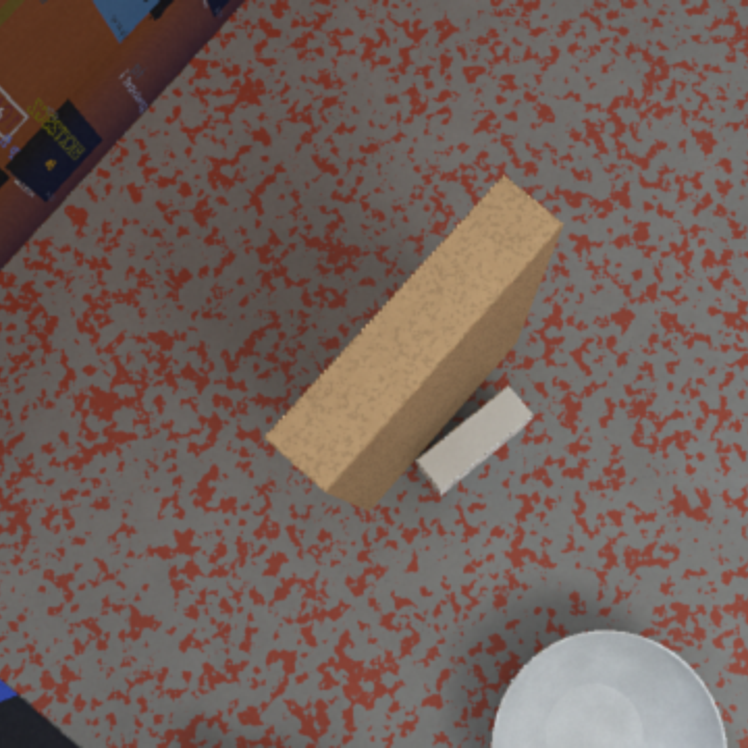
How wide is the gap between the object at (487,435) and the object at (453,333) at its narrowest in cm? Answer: 0.5 centimeters
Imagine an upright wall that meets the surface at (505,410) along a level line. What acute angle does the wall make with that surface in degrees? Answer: 90 deg
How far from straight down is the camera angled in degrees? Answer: 11 deg
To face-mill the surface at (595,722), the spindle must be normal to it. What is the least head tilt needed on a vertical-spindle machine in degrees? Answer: 0 deg
